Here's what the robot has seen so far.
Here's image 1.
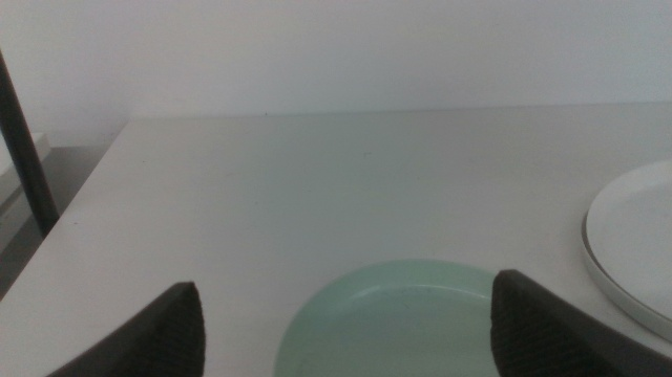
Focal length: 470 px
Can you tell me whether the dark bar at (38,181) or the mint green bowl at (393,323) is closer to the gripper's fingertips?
The mint green bowl.
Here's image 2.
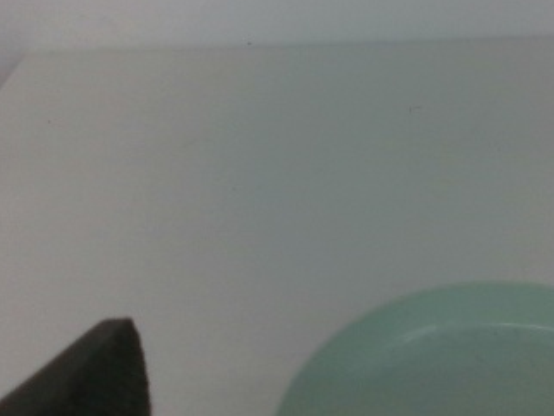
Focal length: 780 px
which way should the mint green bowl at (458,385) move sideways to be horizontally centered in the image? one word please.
Left.
